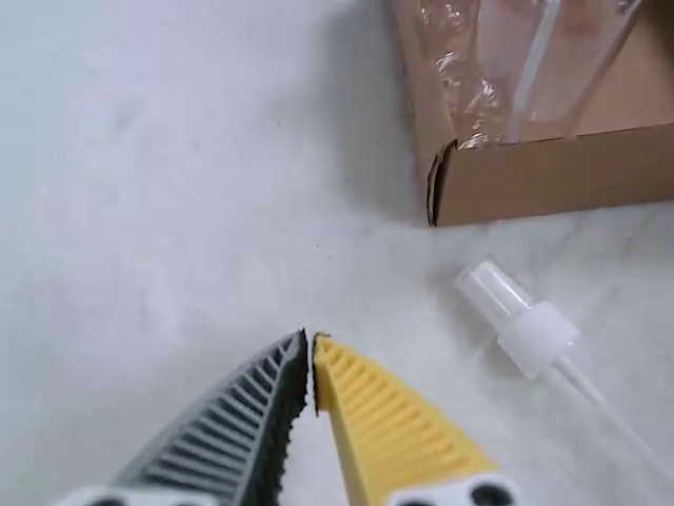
### how about the surface at (271, 83), is it farther than 200 mm from the camera
Yep

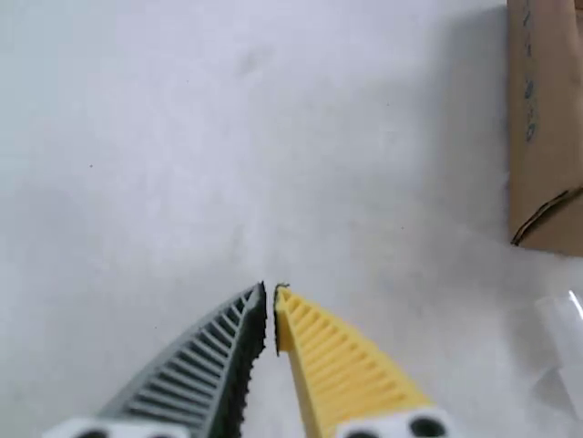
### how about the surface at (190, 179), is it farther than 250 mm from the camera
Nope

